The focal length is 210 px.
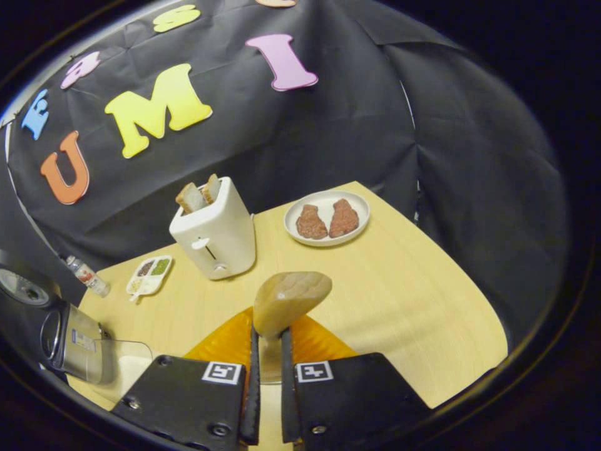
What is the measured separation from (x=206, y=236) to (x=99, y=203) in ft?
2.07

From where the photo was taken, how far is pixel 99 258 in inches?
22.22

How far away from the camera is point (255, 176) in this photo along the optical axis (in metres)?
0.65

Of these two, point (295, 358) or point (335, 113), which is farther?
point (335, 113)

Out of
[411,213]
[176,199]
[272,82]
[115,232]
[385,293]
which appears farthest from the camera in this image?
[411,213]

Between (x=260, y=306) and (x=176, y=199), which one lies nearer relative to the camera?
(x=260, y=306)

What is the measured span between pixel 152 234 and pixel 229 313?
561mm

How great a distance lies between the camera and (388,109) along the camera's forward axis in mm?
617

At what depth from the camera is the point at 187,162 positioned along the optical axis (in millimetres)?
556

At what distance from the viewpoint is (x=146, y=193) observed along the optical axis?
21.59 inches

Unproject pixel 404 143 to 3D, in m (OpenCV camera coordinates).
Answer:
(0.461, -0.388, 0.712)

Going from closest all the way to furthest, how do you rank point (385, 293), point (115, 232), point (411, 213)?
point (385, 293) < point (115, 232) < point (411, 213)

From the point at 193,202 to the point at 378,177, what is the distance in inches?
27.65

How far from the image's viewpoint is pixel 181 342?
267mm

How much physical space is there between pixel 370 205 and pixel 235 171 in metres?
0.44

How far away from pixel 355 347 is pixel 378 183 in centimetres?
73.4

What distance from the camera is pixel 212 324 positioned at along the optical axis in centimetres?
30.2

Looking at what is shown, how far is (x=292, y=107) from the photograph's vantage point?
0.56 m

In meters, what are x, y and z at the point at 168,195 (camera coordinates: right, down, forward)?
(-0.453, -0.125, 0.582)

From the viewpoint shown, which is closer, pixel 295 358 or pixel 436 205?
pixel 295 358

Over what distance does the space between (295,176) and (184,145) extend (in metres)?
0.40

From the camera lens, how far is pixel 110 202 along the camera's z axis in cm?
50.0

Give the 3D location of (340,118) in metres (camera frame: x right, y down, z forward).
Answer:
(0.160, -0.425, 0.615)
